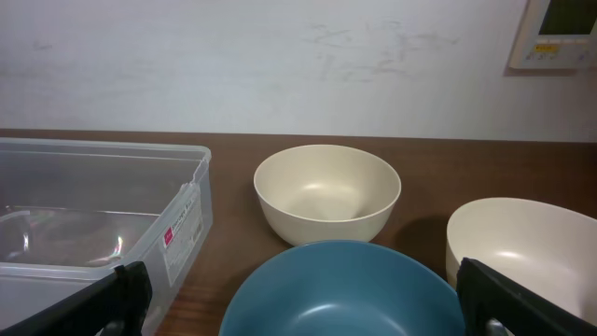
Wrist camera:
Of the two, point (14, 84) and point (203, 167), which is closest to the camera?
point (203, 167)

Where along the depth axis is point (352, 115), counting from the camera? Measure in inches.
24.1 inches

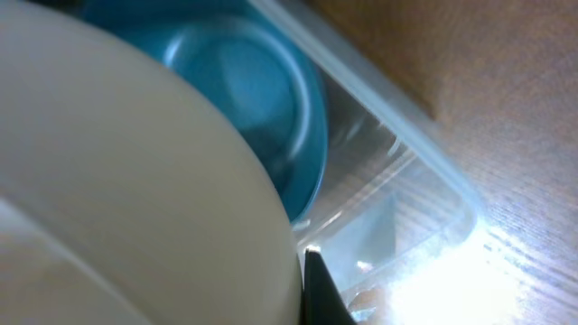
Of the two, point (469, 28) and point (413, 196), which is closest to the camera?
point (469, 28)

Where along the depth axis is point (452, 261), counting from the camera? Measure in inches.
8.6 inches

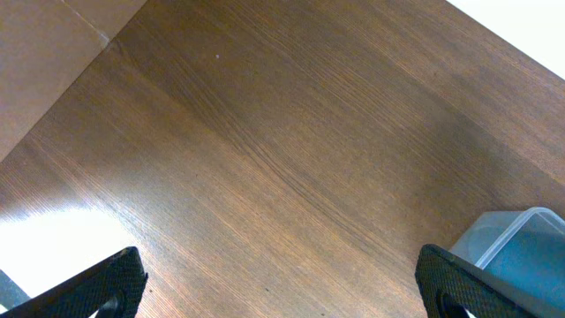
Where along the depth axis is point (24, 224), counting from the camera? Measure in inches.
18.0 inches

